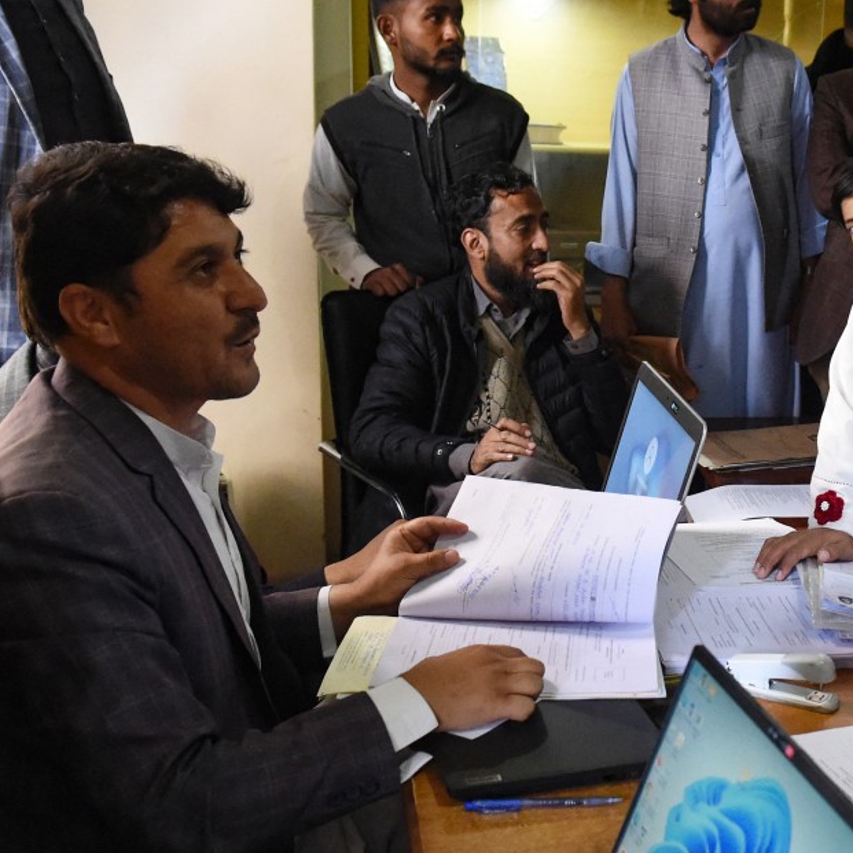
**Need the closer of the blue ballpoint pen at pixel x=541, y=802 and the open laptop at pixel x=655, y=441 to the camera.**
blue ballpoint pen

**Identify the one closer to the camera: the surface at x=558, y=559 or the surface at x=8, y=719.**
surface at x=8, y=719

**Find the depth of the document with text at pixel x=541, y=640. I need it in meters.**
2.07

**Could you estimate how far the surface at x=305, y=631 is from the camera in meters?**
2.24

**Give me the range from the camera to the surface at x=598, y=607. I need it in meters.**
2.10

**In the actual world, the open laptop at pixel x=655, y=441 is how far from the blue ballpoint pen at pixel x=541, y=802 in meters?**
0.77

